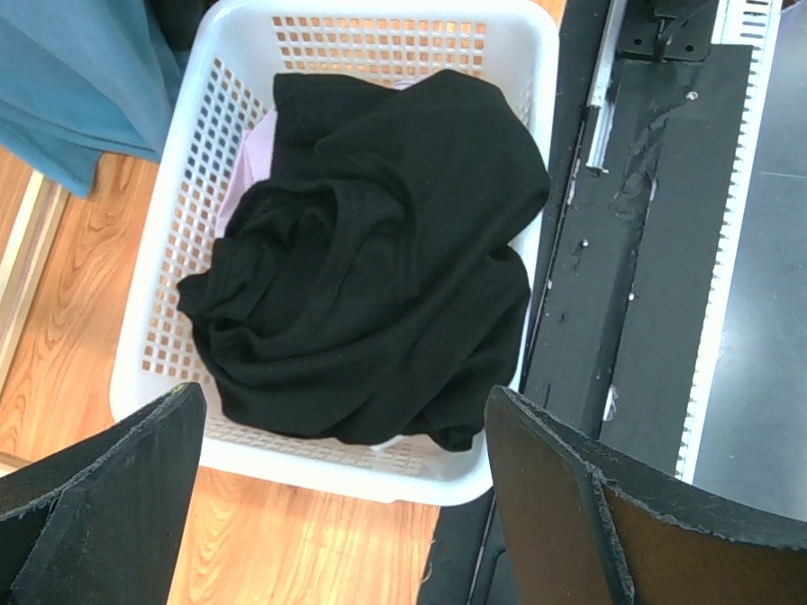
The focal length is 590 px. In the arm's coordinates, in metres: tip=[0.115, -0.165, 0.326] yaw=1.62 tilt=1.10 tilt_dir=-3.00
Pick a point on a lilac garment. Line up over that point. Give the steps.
Lilac garment: pixel (253, 160)
Where the gripper would land: (417, 436)
Error right in the picture: about -0.127 m
Error up in the picture: about 0.215 m
Picture right, in the arm's axes = (cos(yaw), sin(yaw)) = (cos(1.62), sin(1.62)) = (-0.049, 0.999)
Picture up, in the arm's axes = (-sin(yaw), cos(yaw)) = (-0.999, -0.049)
Move = error right * picture right + error up * picture up = -0.127 * (-0.049, 0.999) + 0.215 * (-0.999, -0.049) = (-0.209, -0.137) m
Goal = tip + move = (0.115, -0.165) + (-0.209, -0.137) = (-0.094, -0.302) m
Distance to move = sqrt((-0.209)^2 + (-0.137)^2) = 0.250 m
Lined up already (within 0.02 m)? 0.250 >= 0.02, so no
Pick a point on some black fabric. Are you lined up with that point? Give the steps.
Black fabric: pixel (353, 307)
Where the gripper would land: (417, 436)
Error right in the picture: about -0.030 m
Error up in the picture: about 0.071 m
Picture right, in the arm's axes = (cos(yaw), sin(yaw)) = (cos(1.62), sin(1.62)) = (-0.049, 0.999)
Picture up, in the arm's axes = (-sin(yaw), cos(yaw)) = (-0.999, -0.049)
Move = error right * picture right + error up * picture up = -0.030 * (-0.049, 0.999) + 0.071 * (-0.999, -0.049) = (-0.069, -0.033) m
Goal = tip + move = (0.115, -0.165) + (-0.069, -0.033) = (0.046, -0.198) m
Distance to move = sqrt((-0.069)^2 + (-0.033)^2) = 0.076 m
Lined up (within 0.02 m)? 0.076 >= 0.02, so no
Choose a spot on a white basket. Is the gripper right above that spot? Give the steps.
White basket: pixel (385, 41)
Where the gripper would land: (417, 436)
Error right in the picture: about -0.019 m
Error up in the picture: about 0.303 m
Picture right, in the arm's axes = (cos(yaw), sin(yaw)) = (cos(1.62), sin(1.62)) = (-0.049, 0.999)
Picture up, in the arm's axes = (-sin(yaw), cos(yaw)) = (-0.999, -0.049)
Move = error right * picture right + error up * picture up = -0.019 * (-0.049, 0.999) + 0.303 * (-0.999, -0.049) = (-0.302, -0.034) m
Goal = tip + move = (0.115, -0.165) + (-0.302, -0.034) = (-0.187, -0.199) m
Distance to move = sqrt((-0.302)^2 + (-0.034)^2) = 0.304 m
Lined up (within 0.02 m)? 0.304 >= 0.02, so no
